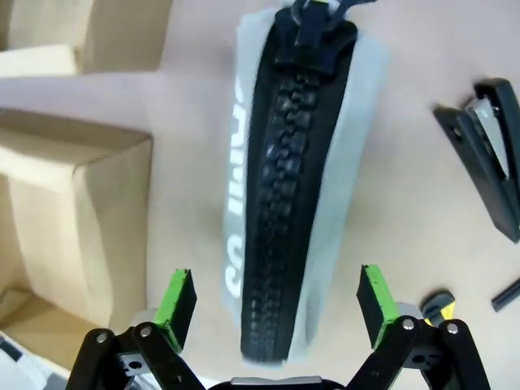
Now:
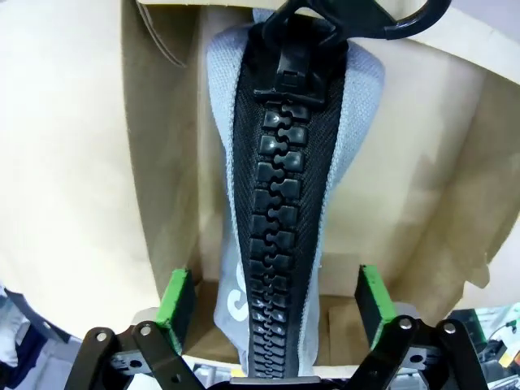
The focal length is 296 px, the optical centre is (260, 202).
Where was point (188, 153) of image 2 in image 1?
[3, 209]
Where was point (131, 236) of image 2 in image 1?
out of view
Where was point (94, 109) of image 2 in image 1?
out of view
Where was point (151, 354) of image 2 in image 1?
on the gripper
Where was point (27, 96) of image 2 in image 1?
out of view
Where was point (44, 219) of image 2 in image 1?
out of view
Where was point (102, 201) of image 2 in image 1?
out of view
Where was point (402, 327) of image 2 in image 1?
on the gripper
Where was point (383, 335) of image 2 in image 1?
on the gripper
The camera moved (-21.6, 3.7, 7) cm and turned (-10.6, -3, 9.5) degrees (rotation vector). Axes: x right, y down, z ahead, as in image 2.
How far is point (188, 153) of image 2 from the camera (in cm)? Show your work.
Match in image 1: (3, 209)
Lens distortion: too large to triangulate
Estimated depth ≈ 17.4 cm
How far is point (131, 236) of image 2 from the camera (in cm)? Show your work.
Match in image 1: out of view, so can't triangulate
Estimated depth ≈ 12.7 cm
